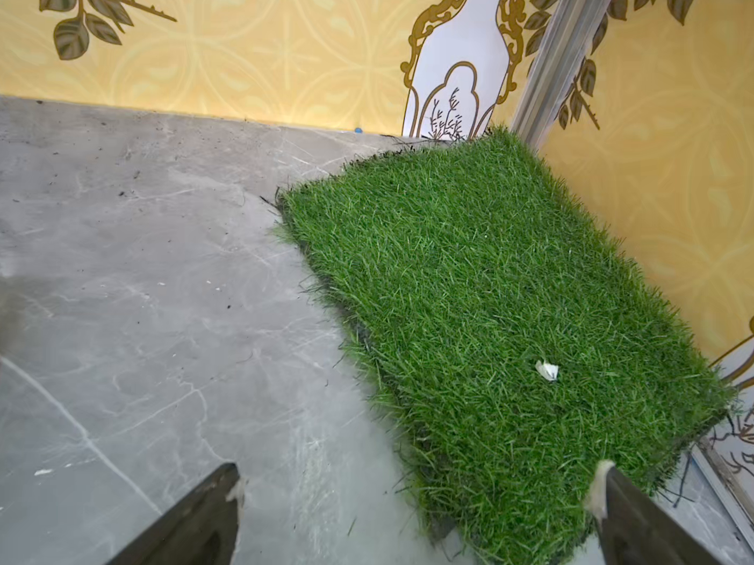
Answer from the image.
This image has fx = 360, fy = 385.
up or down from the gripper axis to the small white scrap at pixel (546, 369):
Down.
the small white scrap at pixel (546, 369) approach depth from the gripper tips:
133 millimeters.
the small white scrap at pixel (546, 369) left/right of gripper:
Right.
